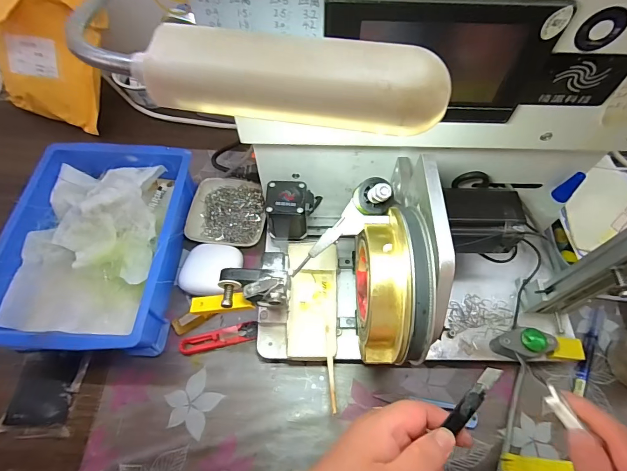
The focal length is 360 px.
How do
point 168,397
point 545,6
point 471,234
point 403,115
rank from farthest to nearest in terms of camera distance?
point 168,397
point 471,234
point 545,6
point 403,115

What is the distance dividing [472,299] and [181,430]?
0.342 metres

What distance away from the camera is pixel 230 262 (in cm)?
42.6

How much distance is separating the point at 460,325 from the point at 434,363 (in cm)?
5.1

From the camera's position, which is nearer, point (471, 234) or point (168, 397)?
point (471, 234)

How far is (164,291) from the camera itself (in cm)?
40.5

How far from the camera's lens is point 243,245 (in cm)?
45.6

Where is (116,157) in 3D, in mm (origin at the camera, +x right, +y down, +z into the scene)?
(-249, -99, 466)

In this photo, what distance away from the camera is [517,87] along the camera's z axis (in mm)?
235

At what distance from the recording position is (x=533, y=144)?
0.953 feet

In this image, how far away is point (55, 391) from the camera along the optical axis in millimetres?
384

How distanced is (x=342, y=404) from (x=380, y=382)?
0.049 m

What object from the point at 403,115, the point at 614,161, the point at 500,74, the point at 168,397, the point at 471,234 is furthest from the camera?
the point at 614,161

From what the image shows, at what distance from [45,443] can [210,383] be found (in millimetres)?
166

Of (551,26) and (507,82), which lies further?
(507,82)

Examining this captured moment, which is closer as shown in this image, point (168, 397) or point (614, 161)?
point (168, 397)

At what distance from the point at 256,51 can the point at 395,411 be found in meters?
0.238

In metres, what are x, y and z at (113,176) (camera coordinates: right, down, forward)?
(-0.253, -0.074, 0.465)

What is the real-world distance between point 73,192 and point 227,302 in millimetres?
295

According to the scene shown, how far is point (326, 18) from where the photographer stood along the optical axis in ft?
0.667

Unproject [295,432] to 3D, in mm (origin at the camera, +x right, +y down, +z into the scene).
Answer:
(-18, 203, 373)

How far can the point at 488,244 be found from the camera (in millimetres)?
369

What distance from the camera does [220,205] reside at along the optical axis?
0.483 meters
